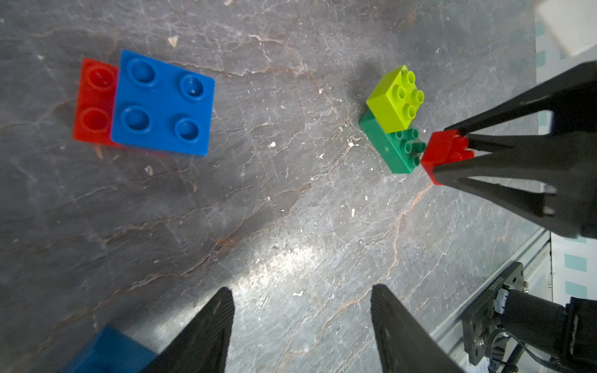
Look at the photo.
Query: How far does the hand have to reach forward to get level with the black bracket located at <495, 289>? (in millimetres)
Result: approximately 149 millimetres
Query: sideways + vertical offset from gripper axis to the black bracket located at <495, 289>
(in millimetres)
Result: right: 296 millimetres, then down: 192 millimetres
